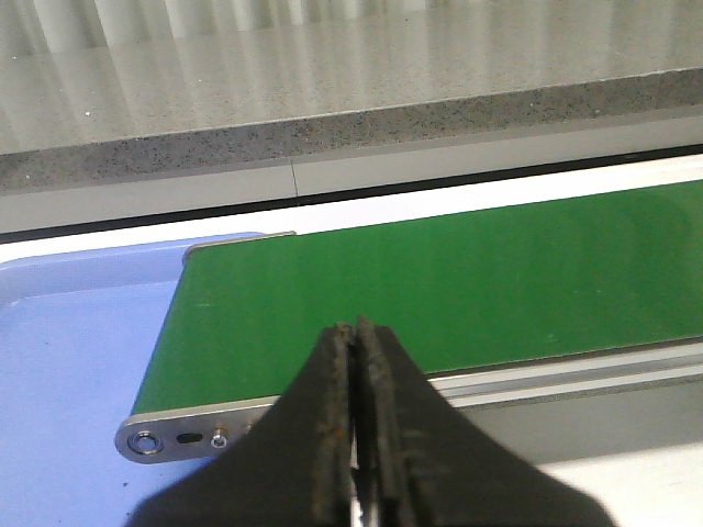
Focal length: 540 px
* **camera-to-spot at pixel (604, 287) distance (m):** 0.289
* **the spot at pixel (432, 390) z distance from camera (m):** 0.088
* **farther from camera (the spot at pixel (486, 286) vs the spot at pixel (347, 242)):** spot at pixel (347, 242)
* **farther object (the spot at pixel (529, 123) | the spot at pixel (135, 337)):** spot at pixel (529, 123)
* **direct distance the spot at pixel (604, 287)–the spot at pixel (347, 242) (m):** 0.156
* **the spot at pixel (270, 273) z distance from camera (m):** 0.336
